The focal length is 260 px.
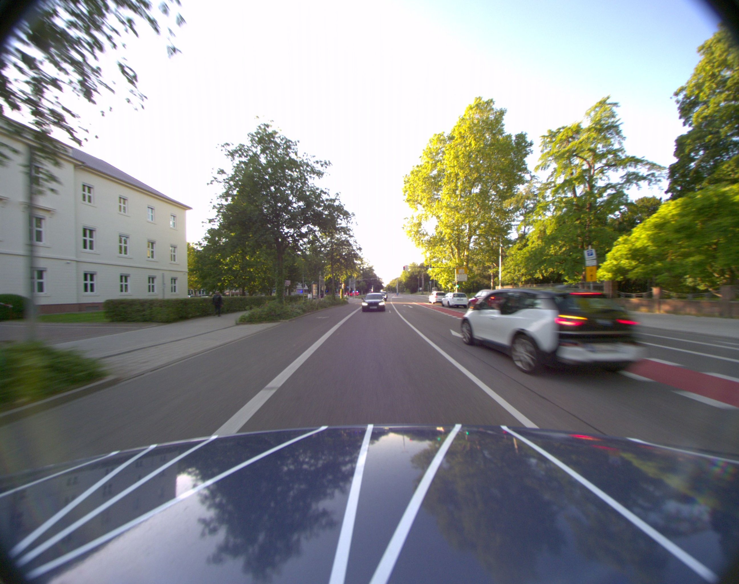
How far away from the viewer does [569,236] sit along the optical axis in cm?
2164

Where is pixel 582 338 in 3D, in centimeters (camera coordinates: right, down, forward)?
(286, 58, 351)

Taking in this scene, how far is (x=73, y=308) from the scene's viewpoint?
22086 mm

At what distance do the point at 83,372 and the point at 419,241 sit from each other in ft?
141

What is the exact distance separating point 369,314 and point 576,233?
1816cm

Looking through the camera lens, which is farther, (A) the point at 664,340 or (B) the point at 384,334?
(B) the point at 384,334

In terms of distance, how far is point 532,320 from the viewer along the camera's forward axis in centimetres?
485

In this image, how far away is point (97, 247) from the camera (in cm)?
2435

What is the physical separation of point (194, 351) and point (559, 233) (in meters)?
27.6

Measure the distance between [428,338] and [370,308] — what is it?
444 inches

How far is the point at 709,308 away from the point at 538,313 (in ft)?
49.1

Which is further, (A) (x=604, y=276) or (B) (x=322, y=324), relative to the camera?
(A) (x=604, y=276)

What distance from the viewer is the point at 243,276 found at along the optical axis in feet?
87.3

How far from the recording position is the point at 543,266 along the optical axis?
24.1m

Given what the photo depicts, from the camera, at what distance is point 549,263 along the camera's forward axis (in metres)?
23.1

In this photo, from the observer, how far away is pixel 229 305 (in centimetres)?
2021

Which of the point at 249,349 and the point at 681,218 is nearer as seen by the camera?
the point at 249,349

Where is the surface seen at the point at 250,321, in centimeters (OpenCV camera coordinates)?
(-655, 146, 1415)

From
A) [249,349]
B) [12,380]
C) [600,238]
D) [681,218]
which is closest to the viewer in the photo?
[12,380]

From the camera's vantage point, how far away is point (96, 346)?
9.18 meters

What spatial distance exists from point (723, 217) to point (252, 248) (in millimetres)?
22591

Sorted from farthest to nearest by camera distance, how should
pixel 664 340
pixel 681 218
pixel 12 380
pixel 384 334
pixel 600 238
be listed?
pixel 600 238 → pixel 681 218 → pixel 384 334 → pixel 12 380 → pixel 664 340

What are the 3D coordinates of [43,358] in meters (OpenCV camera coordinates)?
(-5.80, 1.13, 4.59)
